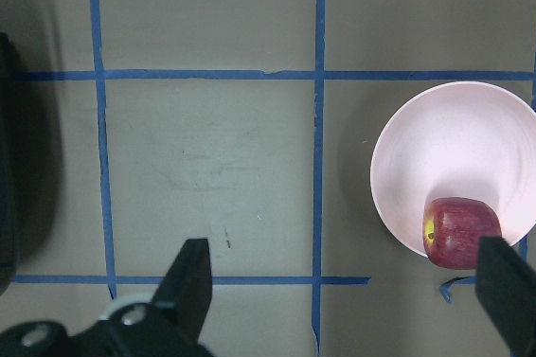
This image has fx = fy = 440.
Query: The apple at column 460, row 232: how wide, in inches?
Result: Roughly 3.0 in.
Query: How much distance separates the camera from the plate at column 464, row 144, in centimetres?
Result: Roughly 49.2 cm.
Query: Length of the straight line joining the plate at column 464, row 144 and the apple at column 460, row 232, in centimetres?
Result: Roughly 10.9 cm.
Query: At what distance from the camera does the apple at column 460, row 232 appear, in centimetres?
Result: Roughly 42.9 cm.
